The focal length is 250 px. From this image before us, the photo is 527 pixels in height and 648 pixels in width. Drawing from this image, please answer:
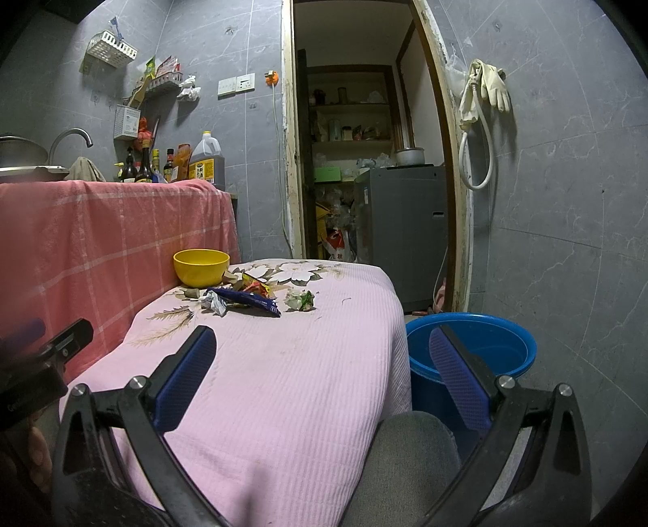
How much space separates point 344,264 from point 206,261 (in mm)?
348

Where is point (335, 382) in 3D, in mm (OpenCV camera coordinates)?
(15, 120, 219)

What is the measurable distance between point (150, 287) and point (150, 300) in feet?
0.10

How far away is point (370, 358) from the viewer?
250 millimetres

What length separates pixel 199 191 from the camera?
2.032 ft

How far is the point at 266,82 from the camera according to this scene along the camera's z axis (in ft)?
2.73

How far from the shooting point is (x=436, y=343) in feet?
0.33

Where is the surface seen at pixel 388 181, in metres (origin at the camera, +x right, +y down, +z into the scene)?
(0.364, -0.401, 1.231)

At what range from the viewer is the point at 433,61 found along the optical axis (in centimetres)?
80.4

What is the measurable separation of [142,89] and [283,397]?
1.24m

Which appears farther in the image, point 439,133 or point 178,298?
point 439,133

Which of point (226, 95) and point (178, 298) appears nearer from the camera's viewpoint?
point (178, 298)

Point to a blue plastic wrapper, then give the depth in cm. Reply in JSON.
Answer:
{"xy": [247, 301], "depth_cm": 35.3}

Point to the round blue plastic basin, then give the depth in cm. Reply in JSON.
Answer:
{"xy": [486, 345], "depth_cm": 42.1}

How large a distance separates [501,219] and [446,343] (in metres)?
0.98

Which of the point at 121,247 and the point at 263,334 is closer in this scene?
the point at 263,334

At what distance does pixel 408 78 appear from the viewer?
5.115 ft

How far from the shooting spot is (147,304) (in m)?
0.42

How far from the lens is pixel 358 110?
78.26 inches
